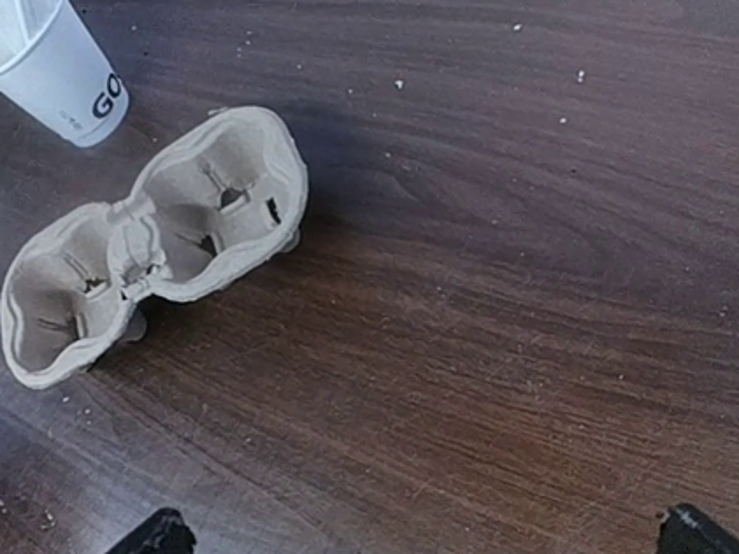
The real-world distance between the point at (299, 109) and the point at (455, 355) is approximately 19.4 cm.
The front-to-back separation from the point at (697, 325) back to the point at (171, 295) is 3.9 cm.
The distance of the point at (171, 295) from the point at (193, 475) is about 9.7 cm.
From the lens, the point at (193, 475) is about 29.8 cm away.
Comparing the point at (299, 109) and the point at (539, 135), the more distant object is the point at (299, 109).
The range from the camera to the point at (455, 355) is 28.5 cm.
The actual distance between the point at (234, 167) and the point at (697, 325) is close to 27.0 cm.
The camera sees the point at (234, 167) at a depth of 34.7 cm.
